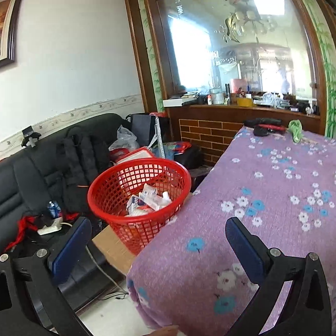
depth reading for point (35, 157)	752 millimeters
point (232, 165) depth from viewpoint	389 millimeters
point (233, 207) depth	255 millimeters
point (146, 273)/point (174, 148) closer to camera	point (146, 273)
